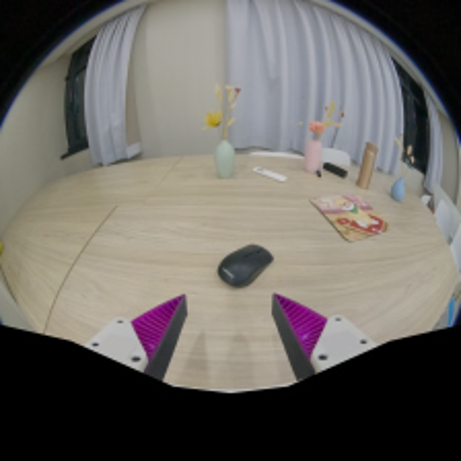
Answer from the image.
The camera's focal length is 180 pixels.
I'd like to know the width of the black computer mouse.
Answer: 5.5 centimetres
Distance between the black computer mouse at (241,266) and the pale green vase at (225,155) please
Answer: 40.7 centimetres
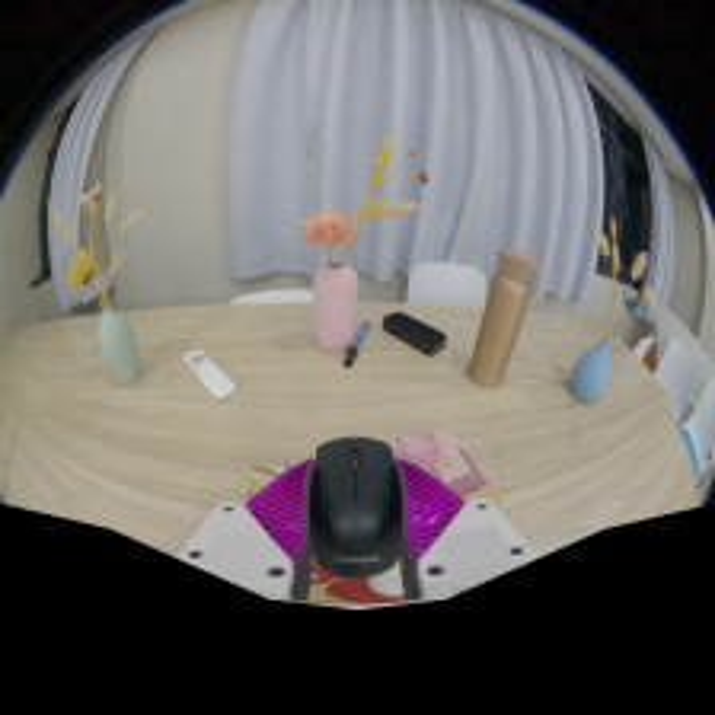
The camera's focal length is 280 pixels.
I'd like to know the width of the pink vase.
Answer: 6.4 centimetres
Distance between the pink vase at (333,285) and the black computer mouse at (355,489) please
Answer: 33.2 centimetres
